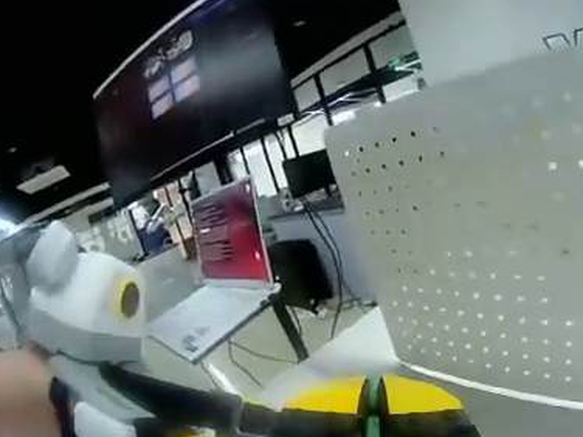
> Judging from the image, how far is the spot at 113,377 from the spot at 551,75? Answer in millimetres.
358 millimetres.
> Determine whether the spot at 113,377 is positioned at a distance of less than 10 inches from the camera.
Yes.
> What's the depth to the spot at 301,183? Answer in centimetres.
298.8 centimetres.
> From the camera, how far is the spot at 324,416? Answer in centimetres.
7.4 centimetres.
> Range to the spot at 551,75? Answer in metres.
0.168 metres.
